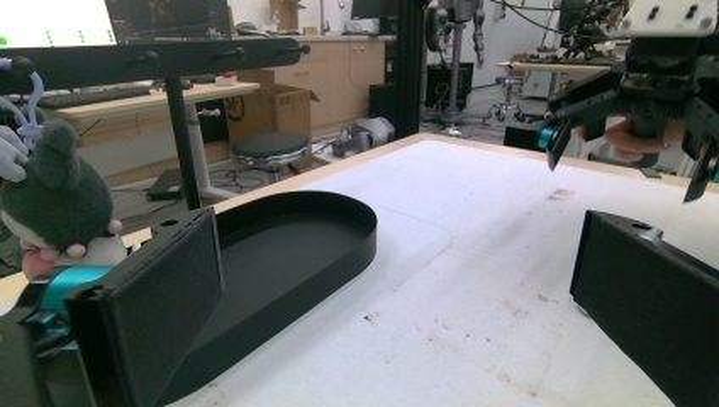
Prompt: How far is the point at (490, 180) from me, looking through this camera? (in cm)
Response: 54.4 centimetres

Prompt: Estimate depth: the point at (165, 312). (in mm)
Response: 76 millimetres

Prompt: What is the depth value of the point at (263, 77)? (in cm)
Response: 218.6 centimetres

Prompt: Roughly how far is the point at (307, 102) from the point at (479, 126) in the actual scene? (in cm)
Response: 198.9 centimetres

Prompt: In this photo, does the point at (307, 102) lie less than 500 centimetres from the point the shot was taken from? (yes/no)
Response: yes

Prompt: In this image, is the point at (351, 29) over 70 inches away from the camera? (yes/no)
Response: yes

